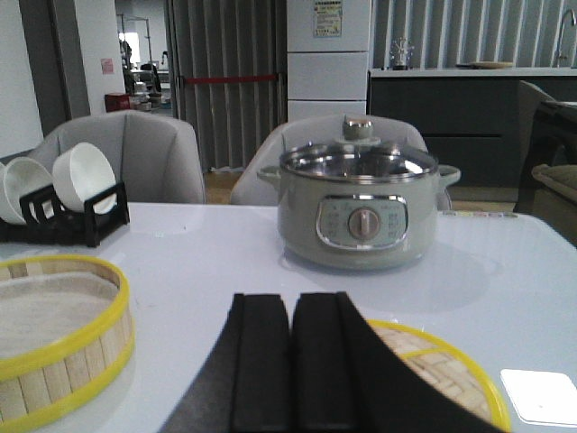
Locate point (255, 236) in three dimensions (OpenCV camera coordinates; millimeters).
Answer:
(-52, 53, 770)

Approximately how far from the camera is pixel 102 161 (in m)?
0.791

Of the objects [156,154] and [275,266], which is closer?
[275,266]

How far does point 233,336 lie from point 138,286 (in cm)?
54.8

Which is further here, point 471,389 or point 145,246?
point 145,246

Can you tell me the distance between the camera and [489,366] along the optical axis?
1.461 ft

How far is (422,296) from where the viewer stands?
57.5 cm

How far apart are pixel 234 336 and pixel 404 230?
52.3 centimetres

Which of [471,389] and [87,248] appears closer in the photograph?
[471,389]

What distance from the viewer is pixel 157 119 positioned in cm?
108.8

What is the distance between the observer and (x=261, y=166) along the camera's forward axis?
3.384ft

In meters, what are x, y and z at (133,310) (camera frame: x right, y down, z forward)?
(-0.186, 0.128, 0.548)

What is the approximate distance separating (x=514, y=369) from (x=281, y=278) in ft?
0.983

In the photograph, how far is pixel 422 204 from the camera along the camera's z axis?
23.89 inches

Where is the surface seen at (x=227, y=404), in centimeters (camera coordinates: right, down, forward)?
(-1.0, 3.4, 7.6)

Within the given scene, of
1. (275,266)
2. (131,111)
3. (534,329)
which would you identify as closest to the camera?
(534,329)

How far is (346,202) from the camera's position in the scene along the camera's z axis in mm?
578

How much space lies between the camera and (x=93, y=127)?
3.630ft

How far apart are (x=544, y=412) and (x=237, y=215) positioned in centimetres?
60.4

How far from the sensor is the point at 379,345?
91 mm

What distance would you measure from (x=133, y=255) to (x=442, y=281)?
0.462 m

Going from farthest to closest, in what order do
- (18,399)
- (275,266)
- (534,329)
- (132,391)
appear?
(275,266), (534,329), (132,391), (18,399)

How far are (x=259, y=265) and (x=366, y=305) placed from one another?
0.594 ft
